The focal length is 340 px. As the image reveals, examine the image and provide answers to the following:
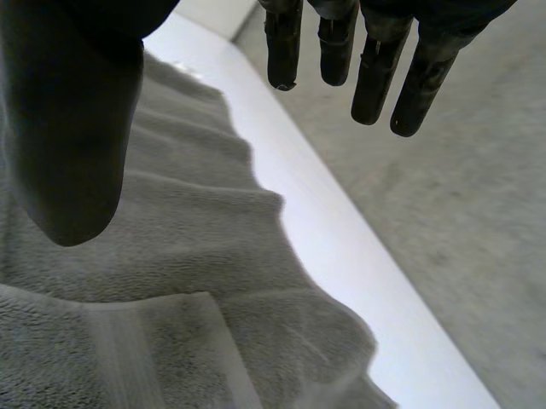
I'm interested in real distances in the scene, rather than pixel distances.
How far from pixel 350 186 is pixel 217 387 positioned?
0.557 meters

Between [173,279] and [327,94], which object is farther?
[327,94]

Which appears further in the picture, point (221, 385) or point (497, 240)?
point (497, 240)

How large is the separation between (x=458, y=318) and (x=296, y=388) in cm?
44.1

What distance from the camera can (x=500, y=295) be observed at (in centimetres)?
55.6

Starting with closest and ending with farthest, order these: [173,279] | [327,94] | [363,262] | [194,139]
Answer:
[173,279] < [194,139] < [363,262] < [327,94]

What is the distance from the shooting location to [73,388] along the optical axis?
0.189m

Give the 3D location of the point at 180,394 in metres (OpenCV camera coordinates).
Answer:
(-0.060, 0.130, 0.224)

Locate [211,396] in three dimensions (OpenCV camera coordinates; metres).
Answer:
(-0.042, 0.139, 0.237)

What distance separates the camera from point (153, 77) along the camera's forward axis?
50.9 centimetres

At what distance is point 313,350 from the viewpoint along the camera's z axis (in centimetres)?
32.2

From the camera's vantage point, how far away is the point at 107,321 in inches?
8.88

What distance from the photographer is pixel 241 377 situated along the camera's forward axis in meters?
0.264

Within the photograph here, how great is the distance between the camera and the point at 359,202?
0.718 meters

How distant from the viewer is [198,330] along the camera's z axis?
26.6 centimetres

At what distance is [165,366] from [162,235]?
11.9 centimetres

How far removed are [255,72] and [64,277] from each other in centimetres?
78.6

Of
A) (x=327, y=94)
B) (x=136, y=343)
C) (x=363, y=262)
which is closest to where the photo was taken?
(x=136, y=343)

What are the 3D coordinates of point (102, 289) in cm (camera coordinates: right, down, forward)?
(-12.1, 6.3, 24.1)

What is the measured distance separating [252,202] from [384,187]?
1.168 feet

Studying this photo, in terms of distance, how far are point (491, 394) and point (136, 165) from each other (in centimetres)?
66.4

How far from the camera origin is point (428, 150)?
63.1cm

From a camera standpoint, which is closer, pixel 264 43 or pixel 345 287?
pixel 345 287
